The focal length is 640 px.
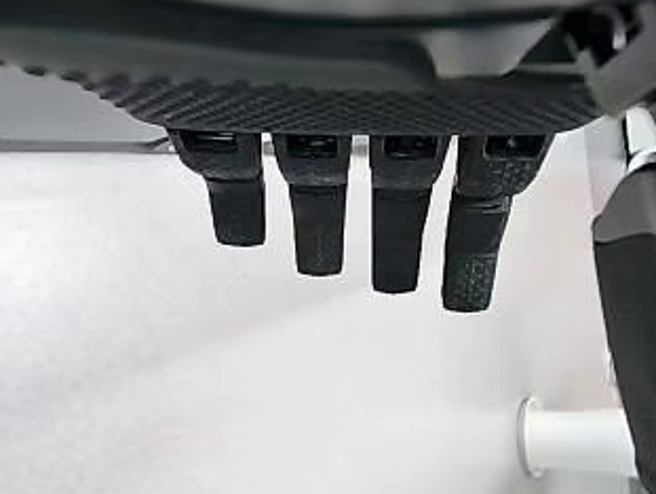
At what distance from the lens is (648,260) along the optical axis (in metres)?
0.063

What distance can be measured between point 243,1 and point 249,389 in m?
0.852

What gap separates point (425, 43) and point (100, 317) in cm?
69.8

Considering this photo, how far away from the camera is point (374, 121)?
0.084 meters

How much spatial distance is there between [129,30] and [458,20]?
0.028 m

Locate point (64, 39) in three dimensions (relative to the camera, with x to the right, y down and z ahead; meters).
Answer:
(-0.023, -0.018, 0.061)

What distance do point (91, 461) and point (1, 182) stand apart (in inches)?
11.44

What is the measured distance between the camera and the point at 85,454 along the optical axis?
25.49 inches

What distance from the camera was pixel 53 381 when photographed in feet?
2.089

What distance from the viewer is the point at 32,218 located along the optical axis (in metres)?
0.661

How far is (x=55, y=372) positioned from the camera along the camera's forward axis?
0.642 meters

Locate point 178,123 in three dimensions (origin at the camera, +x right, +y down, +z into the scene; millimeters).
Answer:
(-20, -17, 92)

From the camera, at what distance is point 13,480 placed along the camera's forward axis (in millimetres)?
576

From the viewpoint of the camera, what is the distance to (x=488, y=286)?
18.0cm

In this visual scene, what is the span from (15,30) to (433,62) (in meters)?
0.037

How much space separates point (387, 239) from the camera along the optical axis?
15.7cm

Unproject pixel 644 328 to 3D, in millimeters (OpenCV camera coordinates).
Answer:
(34, 9, 67)
